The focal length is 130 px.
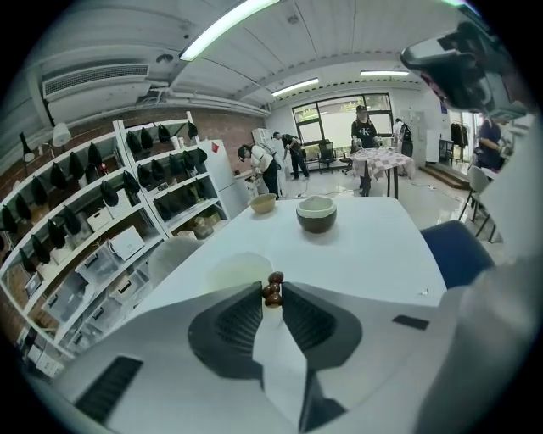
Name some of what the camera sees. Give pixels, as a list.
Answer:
- spoon (273,296)
- pale cup (239,274)

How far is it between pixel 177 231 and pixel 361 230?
2.455 metres

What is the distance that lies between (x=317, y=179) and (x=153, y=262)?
15.402 ft

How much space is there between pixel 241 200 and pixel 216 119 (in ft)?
8.129

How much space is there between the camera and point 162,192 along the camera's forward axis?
136.3cm

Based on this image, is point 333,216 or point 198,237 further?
point 198,237

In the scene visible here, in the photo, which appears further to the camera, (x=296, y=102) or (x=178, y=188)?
(x=296, y=102)

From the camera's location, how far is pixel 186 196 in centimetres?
162.8

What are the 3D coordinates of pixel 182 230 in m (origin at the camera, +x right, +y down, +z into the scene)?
(-1.518, 0.173, 1.986)

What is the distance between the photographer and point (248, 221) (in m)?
0.519

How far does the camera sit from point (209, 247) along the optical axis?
414mm

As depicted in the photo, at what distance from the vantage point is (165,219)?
55.00 inches

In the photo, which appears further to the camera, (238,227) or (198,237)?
(198,237)

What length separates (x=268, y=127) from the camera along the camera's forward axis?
4867mm

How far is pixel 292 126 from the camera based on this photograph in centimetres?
454.7

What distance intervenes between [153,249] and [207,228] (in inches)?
35.37

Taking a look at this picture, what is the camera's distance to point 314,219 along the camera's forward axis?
1.016ft

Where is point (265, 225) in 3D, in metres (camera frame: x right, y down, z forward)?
(-0.017, 0.020, 0.454)
